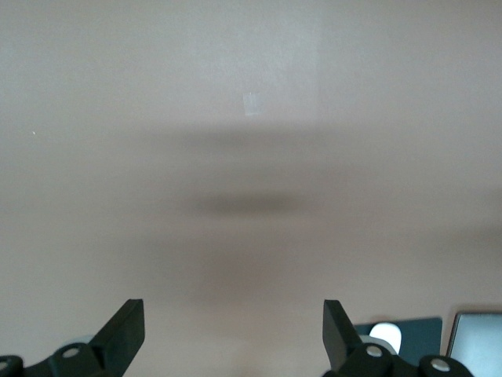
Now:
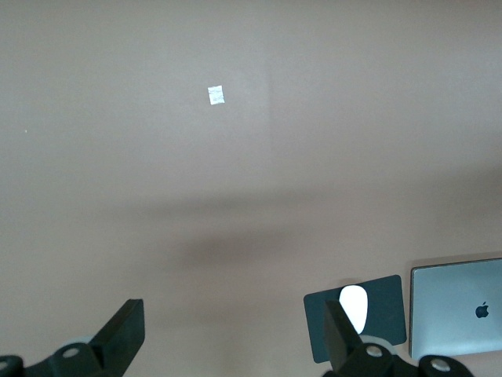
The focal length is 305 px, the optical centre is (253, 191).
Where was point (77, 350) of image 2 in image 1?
on the gripper
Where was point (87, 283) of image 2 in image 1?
[102, 292]
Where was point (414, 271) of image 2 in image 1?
[459, 317]
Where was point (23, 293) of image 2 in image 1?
[39, 295]
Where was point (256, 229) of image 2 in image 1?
[285, 256]
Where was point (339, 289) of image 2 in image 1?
[370, 325]
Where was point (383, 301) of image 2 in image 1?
[417, 342]
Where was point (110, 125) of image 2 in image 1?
[128, 131]
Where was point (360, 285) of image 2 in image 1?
[394, 323]
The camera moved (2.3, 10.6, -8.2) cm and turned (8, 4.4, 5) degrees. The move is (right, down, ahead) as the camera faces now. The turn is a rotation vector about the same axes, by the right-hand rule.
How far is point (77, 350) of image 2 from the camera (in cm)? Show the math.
In image 1: it moves with the camera, so can't triangulate
Estimated depth ≈ 10.6 cm
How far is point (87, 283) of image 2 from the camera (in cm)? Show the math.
In image 1: (102, 292)
Lens distortion: small
Corrected for the turn = (102, 292) rotated by (-8, -4.4, -5) degrees = (73, 363)
Disparity in y = 363 − 283 = 80 px
Pixels from centre = 363 − 191 = 172 px
Depth = (focal length × move down − pixels from centre × move ahead) ÷ disparity = (305 × 10.6 − 172 × (-8.2)) ÷ 80 = (3233 − (-1410.4)) ÷ 80 = 4643.4 ÷ 80 = 58.0 cm
